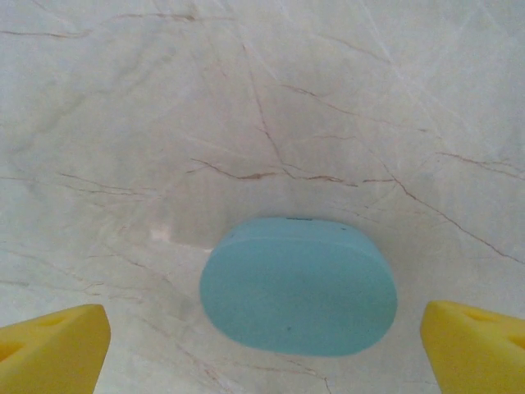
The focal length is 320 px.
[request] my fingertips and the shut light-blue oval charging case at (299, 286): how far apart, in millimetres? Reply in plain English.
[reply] The gap from the gripper tips to the shut light-blue oval charging case at (299, 286) is around 14 millimetres.
